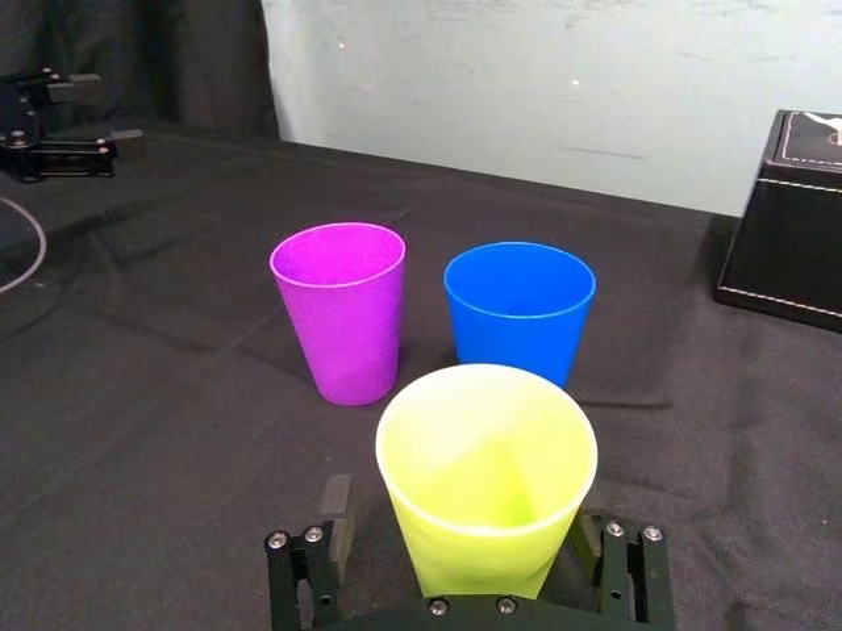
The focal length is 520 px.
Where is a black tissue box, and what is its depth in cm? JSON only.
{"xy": [782, 270], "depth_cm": 31.2}
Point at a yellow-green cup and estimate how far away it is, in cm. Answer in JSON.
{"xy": [487, 447], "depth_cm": 17.8}
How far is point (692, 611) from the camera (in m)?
0.19
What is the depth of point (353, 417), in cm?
27.1
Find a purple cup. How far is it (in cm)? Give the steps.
Position in the image: (337, 272)
Edge pixels: (337, 224), (337, 404)
Span in the image = 404 - 224 = 180 px
Actual span ≈ 9.5 cm
Distance = focal length * actual span / span in the image = 520 * 9.5 / 180 = 27.4 cm
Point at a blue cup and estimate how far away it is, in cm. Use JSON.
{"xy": [519, 296], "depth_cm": 25.8}
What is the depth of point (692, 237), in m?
0.42
